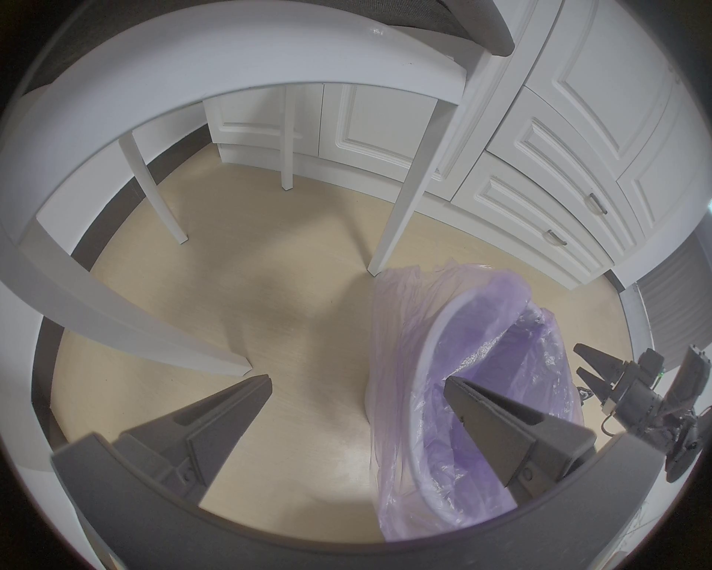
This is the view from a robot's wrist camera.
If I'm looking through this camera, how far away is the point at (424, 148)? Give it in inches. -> approx. 7.5 in
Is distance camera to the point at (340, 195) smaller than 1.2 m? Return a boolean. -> true
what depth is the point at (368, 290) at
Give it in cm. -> approx. 42.0 cm
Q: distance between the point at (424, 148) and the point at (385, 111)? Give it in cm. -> approx. 28.1 cm
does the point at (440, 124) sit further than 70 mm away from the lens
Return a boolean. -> true
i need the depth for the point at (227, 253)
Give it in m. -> approx. 0.397 m
